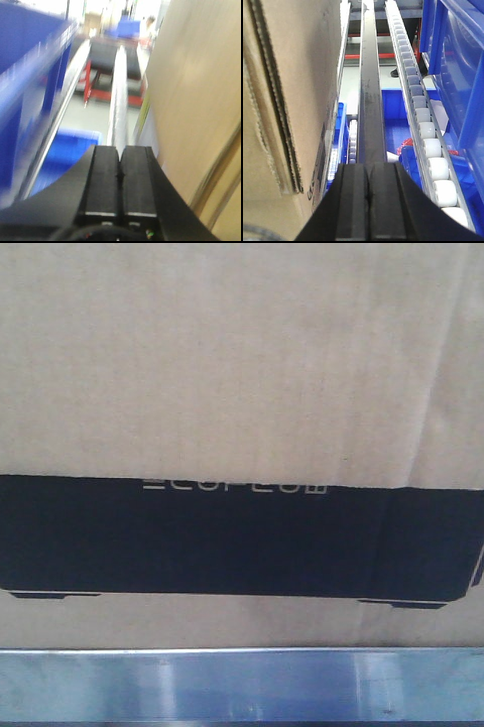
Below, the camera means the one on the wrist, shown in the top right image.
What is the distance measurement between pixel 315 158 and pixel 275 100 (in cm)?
10.2

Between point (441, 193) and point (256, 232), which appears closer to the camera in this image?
point (256, 232)

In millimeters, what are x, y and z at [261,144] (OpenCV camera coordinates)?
(-51, 12, 128)

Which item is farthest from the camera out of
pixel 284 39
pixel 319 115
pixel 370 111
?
pixel 370 111

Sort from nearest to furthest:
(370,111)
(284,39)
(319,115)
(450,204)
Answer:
(284,39) < (319,115) < (450,204) < (370,111)

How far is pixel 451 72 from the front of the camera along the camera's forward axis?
1.207 ft

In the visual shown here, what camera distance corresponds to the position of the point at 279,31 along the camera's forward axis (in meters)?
0.129

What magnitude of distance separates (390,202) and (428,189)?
0.855ft

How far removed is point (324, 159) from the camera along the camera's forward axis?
269 millimetres

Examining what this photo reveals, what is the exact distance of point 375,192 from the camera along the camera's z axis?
0.088 meters

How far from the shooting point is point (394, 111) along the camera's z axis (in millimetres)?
1212

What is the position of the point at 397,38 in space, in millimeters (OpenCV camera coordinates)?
(85, -211, 636)

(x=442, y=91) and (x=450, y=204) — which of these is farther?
(x=442, y=91)

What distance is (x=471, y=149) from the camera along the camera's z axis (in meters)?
0.303

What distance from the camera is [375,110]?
14.95 inches

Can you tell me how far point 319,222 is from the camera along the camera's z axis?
0.075m

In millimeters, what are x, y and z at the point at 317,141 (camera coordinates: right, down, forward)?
(-42, 19, 229)

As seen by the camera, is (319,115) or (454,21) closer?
(319,115)

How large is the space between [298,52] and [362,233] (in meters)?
0.128

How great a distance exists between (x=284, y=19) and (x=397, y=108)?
1080 millimetres

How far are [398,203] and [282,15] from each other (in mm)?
113

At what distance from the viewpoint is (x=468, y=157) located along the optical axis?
31.2 cm
